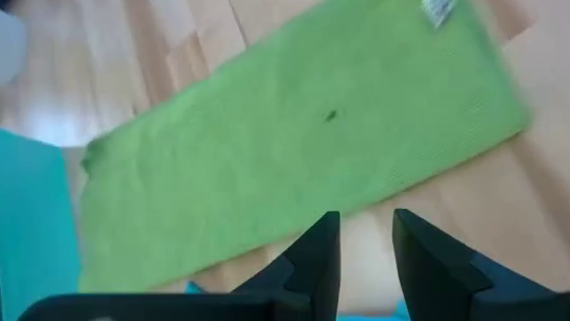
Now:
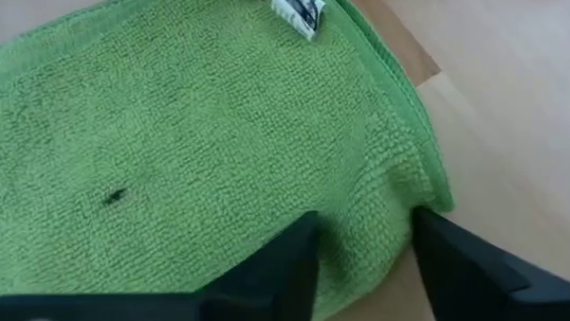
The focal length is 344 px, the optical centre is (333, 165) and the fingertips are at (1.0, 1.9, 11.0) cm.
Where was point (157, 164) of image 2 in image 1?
[355, 98]
